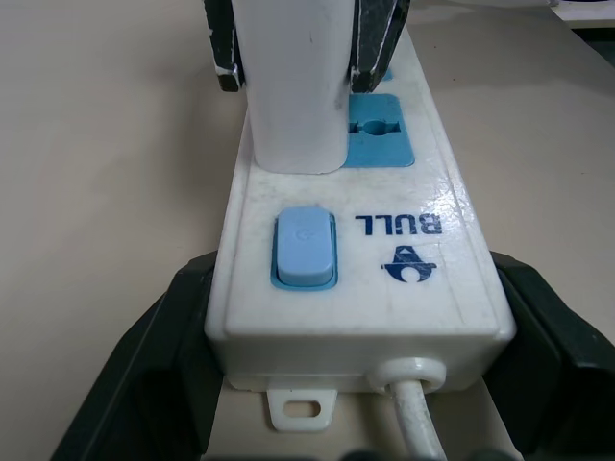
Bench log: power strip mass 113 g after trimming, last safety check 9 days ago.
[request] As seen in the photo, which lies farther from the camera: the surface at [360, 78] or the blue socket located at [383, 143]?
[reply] the blue socket located at [383, 143]
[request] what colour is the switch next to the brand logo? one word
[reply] Blue
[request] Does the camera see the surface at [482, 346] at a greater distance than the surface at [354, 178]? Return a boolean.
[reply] false
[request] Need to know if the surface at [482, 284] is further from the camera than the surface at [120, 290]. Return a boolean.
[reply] false
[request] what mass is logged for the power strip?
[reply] 113 g
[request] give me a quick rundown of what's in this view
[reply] A white BULL power strip with a blue switch and blue sockets sits on a pale surface, its cord running toward the bottom of the frame. Black gripper fingers at the top are on either side of a white charger-like block on the strip. Two larger black jaws flank the near end of the strip.
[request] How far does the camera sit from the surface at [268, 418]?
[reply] about 8.8 centimeters
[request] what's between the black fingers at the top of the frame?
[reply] a white charger-like block
